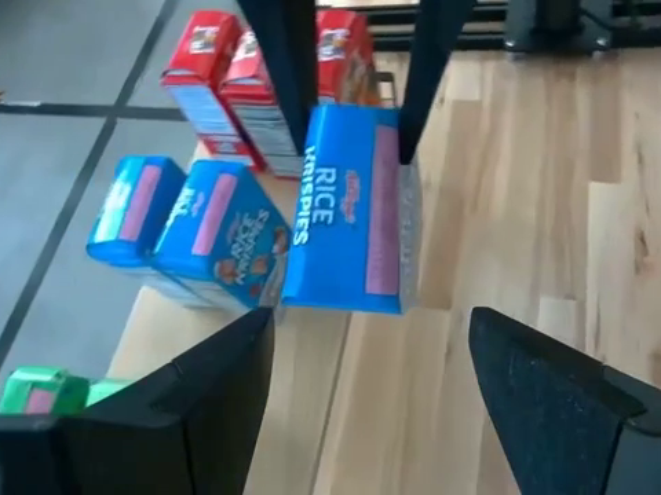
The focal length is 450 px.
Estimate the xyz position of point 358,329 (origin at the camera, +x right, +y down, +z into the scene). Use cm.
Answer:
(3.2, 9.2, 49.8)

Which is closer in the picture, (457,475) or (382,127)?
(382,127)

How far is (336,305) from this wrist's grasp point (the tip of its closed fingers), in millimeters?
38

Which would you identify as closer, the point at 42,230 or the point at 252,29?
the point at 252,29

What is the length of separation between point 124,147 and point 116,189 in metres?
1.891

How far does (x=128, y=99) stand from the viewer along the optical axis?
210.2cm

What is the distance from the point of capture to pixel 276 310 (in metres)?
0.352

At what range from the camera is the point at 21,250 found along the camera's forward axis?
1866 millimetres

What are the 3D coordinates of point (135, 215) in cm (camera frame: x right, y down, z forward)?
(-12.2, -2.0, 28.1)

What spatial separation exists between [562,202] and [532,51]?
22.5cm

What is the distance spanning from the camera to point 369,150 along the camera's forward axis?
0.474 ft

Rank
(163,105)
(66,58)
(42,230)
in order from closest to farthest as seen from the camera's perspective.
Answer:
1. (42,230)
2. (163,105)
3. (66,58)

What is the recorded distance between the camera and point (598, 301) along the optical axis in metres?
0.448

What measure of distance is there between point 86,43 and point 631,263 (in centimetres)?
273.9

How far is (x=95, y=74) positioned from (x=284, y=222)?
237.3 cm

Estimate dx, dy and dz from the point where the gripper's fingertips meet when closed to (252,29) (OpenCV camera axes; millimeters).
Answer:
(-37, -89, 33)

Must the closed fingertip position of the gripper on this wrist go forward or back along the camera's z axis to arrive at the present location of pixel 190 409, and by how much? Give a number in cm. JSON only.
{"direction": "back", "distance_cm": 4.9}

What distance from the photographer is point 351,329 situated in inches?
19.69

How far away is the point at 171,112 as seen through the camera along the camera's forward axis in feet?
6.541

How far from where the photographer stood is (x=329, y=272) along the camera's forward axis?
144 mm

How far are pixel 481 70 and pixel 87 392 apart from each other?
58.8cm

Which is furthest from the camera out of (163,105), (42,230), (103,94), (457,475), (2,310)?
(103,94)

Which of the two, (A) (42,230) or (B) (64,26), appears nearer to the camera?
(A) (42,230)

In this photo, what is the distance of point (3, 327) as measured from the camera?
1.721m

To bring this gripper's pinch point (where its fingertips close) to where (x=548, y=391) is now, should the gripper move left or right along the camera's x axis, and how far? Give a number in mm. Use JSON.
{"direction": "right", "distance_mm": 24}

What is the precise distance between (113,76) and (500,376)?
8.320 feet

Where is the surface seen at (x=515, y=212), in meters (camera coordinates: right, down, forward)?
(0.213, -0.040, 0.509)
